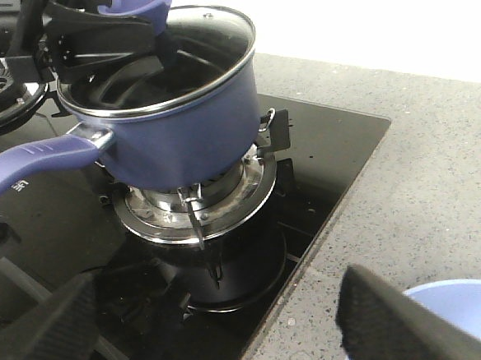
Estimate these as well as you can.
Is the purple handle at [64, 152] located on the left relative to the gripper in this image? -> Yes
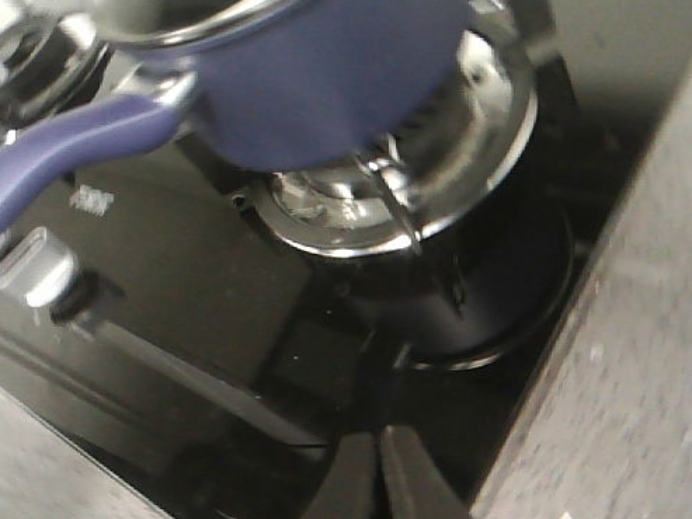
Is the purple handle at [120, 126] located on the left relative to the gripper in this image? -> Yes
